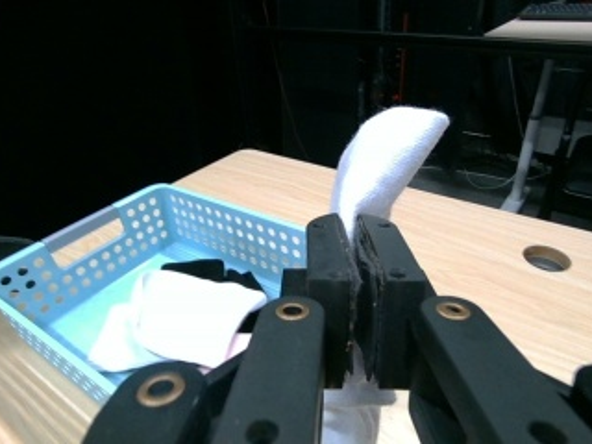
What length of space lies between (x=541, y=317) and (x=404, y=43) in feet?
3.057

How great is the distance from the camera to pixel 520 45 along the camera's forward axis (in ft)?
3.100

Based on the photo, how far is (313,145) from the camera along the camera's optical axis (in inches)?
66.27

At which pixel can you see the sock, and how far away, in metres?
(383, 161), 0.116 metres

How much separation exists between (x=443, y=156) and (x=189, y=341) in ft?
5.323

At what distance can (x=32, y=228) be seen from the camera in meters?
1.212

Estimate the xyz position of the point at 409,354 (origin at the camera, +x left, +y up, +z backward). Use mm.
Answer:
(-22, -25, -76)

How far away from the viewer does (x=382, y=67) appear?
75.62 inches

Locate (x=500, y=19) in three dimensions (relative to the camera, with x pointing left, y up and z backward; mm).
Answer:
(-860, 852, -1643)

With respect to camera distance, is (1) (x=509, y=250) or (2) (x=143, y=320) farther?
(1) (x=509, y=250)

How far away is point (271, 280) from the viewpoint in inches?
17.42

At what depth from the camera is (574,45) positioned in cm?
89.4

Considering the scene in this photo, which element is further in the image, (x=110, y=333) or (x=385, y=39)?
(x=385, y=39)

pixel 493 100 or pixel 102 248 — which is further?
pixel 493 100

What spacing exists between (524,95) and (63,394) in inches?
72.80

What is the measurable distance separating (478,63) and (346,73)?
69.5 cm

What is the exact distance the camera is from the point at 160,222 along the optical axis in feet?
1.633

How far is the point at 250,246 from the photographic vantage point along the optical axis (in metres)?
0.438
